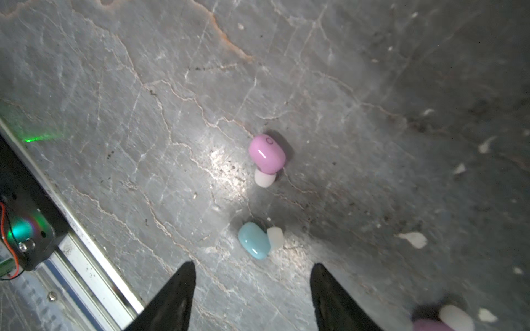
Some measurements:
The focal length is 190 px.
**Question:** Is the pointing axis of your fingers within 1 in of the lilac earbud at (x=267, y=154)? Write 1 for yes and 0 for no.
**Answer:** 0

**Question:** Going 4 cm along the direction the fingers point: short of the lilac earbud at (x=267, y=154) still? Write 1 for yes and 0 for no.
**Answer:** 0

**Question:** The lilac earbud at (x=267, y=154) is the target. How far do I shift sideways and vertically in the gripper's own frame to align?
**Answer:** right: 0.2 in, then up: 2.0 in

